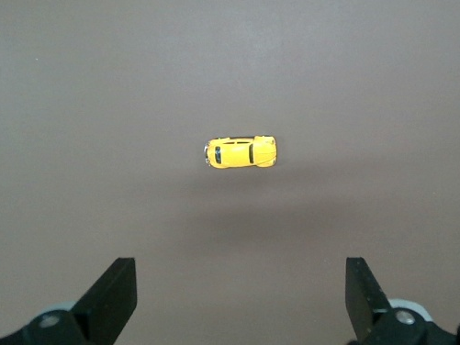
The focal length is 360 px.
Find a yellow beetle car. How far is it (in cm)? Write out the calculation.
Position in the image: (226, 152)
Endpoints: (205, 153), (276, 151)
Size in the image = √((276 − 205)² + (153 − 151)²) = 71 px
True size ≈ 10.8 cm
Depth = focal length × true size / size in the image = 360 × 10.8 / 71 = 54.8 cm
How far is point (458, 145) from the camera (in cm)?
55.4
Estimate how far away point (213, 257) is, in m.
0.58
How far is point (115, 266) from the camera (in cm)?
14.3
